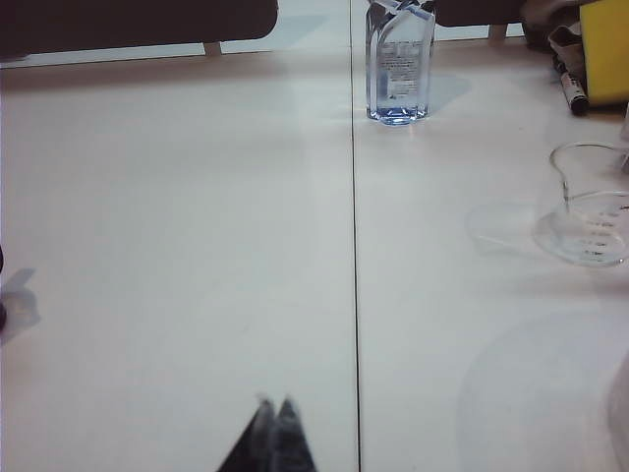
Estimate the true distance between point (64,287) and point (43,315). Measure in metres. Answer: Around 0.023 metres
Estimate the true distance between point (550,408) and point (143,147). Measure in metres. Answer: Around 0.404 metres
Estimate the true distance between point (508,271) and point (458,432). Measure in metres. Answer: Around 0.113 metres
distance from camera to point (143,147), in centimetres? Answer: Around 44.5 centimetres
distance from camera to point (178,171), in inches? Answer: Around 15.9 inches
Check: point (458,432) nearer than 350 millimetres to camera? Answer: Yes
